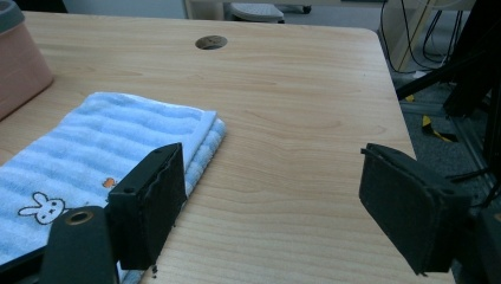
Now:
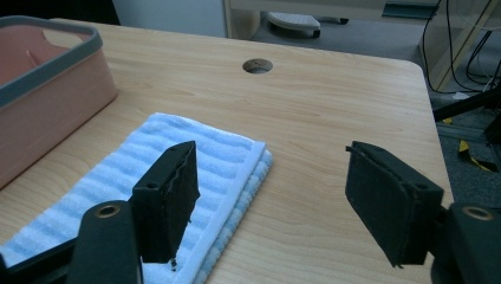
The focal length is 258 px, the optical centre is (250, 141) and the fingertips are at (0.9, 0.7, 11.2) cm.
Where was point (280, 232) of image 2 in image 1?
[235, 202]
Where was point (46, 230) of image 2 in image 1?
out of view
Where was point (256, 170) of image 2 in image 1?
[207, 140]
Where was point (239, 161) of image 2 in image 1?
[187, 132]
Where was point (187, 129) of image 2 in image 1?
[130, 106]
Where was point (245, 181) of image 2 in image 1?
[193, 152]
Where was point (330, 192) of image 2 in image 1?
[289, 156]
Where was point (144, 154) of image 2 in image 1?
[79, 135]
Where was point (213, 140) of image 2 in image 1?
[159, 114]
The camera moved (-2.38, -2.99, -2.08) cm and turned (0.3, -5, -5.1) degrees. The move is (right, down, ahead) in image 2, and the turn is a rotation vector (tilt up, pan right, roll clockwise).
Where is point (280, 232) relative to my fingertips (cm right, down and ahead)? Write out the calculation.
Same point in image 1: (235, 202)
Lens distortion: small
Without the rotation = (235, 202) rotated by (-0.3, 5, 5.1) degrees = (252, 203)
Parallax in y = 203 - 232 = -29 px
Pixels from centre = 203 - 141 = 62 px
Depth = (focal length * move down - pixels from centre * move ahead) / parallax = (258 * (-2.99) - 62 * (-2.08)) / (-29) = (-771.42 - (-128.96)) / (-29) = -642.46 / (-29) = 22.2 cm
Right of the camera = (x - centre x) * depth / focal length = (280 - 250) * 22.2 / 258 = 2.6 cm
Down from the camera = (y - centre y) * depth / focal length = (232 - 141) * 22.2 / 258 = 7.8 cm
Offset = (right, down, depth) - fingertips = (2.6, 7.8, 22.2) - (0.9, 0.7, 11.2) = (1.7, 7.1, 11.0) cm
Between the fingers? no
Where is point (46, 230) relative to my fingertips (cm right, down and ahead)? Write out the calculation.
Same point in image 1: out of view, so can't triangulate
Depth ~ 20.5 cm
Right of the camera ~ -16.4 cm
Down from the camera ~ 7.1 cm
Offset = (right, down, depth) - fingertips = (-16.4, 7.1, 20.5) - (0.9, 0.7, 11.2) = (-17.3, 6.4, 9.3) cm
Between the fingers? no
